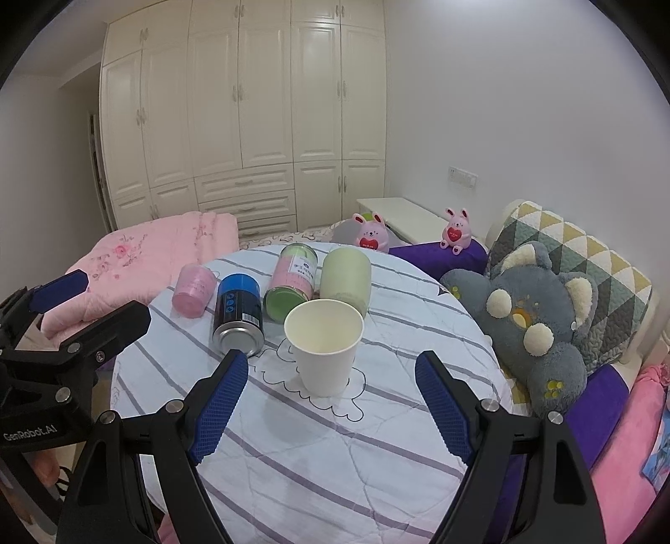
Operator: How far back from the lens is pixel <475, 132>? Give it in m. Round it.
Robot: 1.00
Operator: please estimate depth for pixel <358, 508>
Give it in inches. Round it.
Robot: 6
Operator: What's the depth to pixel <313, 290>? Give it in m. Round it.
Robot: 0.37
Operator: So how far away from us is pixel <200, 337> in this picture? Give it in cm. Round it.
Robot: 33
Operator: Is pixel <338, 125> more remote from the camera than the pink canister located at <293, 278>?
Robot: yes
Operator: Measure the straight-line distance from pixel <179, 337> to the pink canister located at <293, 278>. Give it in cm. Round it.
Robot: 19
